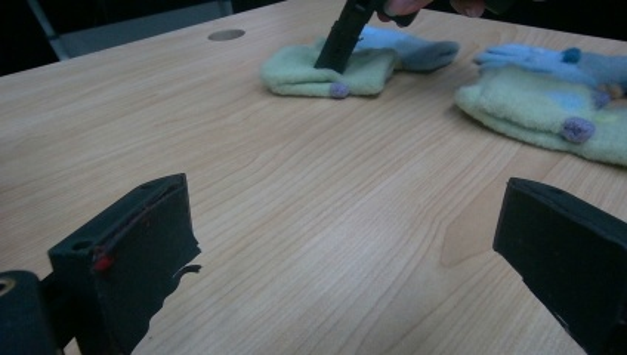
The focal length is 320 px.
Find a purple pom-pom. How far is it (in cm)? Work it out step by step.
Location: (577, 129)
Edges: (573, 143), (581, 119)
Span in the image = sqrt((581 - 573)**2 + (143 - 119)**2) = 25 px
Physical span ~ 1.5 cm
Distance from the camera = focal length * physical span / span in the image = 320 * 1.5 / 25 = 19.2 cm
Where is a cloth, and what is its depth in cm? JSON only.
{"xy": [388, 51], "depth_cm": 29.4}
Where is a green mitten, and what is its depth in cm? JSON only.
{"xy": [547, 111], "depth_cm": 19.9}
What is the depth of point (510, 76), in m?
0.225
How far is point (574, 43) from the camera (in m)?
0.336
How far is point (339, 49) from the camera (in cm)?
25.6
